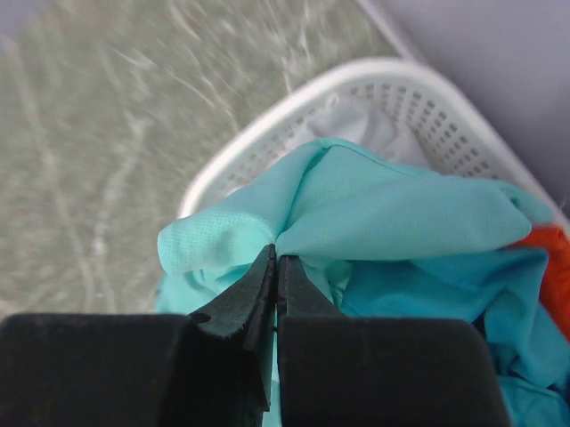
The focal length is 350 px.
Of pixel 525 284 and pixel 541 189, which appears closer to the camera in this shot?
pixel 525 284

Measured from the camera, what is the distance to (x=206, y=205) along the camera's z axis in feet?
0.922

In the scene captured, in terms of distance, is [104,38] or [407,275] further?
[104,38]

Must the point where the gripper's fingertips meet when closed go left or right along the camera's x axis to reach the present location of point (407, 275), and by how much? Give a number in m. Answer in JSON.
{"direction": "right", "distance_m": 0.066}

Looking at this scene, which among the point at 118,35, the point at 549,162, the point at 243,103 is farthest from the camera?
the point at 118,35

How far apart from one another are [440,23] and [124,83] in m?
0.321

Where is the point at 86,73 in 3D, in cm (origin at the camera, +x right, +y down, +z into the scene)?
(-23.1, -15.6, 38.8)

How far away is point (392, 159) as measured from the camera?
279mm

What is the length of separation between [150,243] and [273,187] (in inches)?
10.25

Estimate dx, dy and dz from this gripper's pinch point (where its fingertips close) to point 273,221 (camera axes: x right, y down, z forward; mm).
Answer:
(-3, -14, -1)

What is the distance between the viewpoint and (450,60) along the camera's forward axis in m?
0.298

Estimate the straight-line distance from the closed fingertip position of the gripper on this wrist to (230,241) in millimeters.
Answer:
24

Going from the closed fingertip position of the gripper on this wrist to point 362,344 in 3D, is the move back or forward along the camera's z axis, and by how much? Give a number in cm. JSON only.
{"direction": "back", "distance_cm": 11.8}

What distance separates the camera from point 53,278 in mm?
397

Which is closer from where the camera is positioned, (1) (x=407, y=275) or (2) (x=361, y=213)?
(2) (x=361, y=213)

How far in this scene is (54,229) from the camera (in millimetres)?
397

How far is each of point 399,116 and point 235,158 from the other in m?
0.137

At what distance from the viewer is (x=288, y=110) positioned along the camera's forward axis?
0.255 metres

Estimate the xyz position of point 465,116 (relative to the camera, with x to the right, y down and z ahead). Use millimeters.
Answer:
(116, -63, 232)

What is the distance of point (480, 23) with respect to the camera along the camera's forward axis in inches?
10.28

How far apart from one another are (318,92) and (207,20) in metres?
0.190

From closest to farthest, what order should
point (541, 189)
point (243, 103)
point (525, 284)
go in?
point (525, 284) → point (541, 189) → point (243, 103)

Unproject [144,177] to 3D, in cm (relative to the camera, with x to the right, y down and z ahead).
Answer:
(-15.9, -3.7, 37.4)

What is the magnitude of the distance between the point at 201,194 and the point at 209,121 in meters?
0.122

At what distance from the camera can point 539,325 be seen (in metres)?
0.195

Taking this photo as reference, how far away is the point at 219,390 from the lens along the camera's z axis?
0.049 metres
